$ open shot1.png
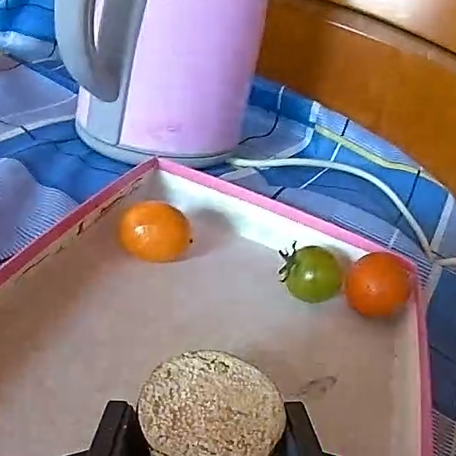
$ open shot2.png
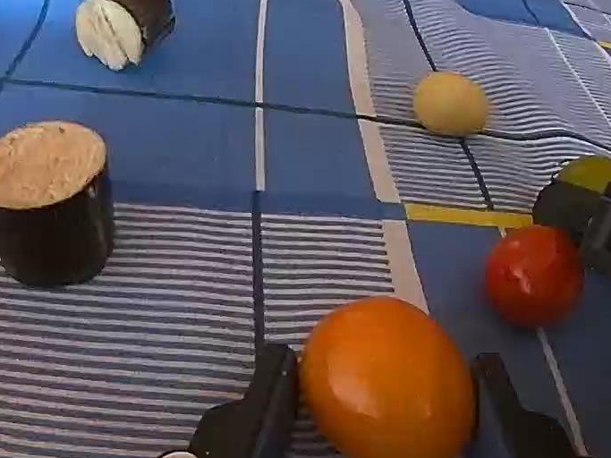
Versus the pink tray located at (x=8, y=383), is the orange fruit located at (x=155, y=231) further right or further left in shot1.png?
right
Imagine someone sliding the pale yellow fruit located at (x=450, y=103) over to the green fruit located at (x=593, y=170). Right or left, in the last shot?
right
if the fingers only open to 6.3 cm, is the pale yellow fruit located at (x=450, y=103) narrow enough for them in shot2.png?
Yes.
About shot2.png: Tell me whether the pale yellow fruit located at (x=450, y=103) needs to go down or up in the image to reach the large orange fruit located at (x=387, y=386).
down
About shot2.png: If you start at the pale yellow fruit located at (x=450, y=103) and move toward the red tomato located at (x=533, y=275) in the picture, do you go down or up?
down
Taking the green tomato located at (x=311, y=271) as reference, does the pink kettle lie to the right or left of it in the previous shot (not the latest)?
left
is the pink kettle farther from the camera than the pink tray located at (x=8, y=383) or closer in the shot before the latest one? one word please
farther
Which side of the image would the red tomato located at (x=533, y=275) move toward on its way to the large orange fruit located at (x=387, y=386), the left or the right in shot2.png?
left
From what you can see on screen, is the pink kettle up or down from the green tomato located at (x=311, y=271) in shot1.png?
up
